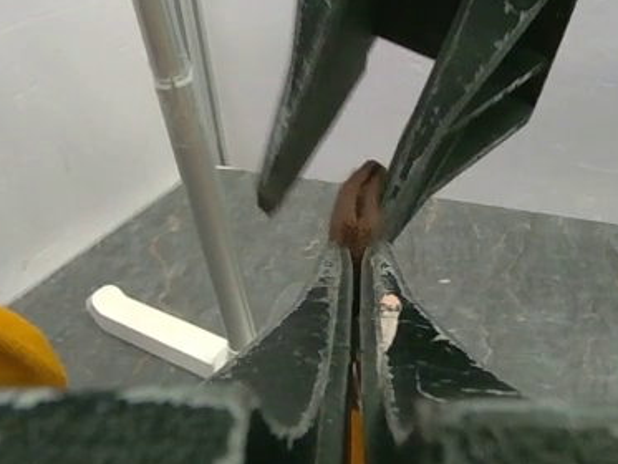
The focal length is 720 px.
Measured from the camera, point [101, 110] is 808 mm away.
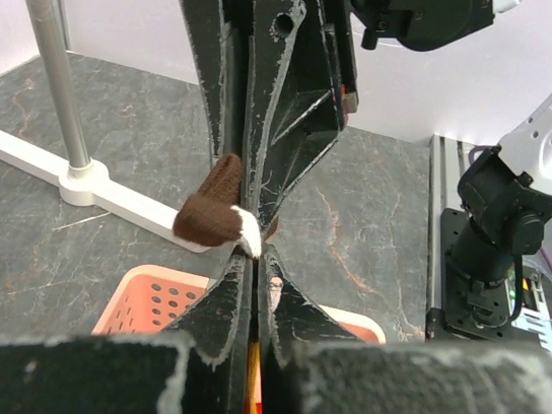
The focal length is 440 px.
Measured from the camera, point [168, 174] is 580 mm away.
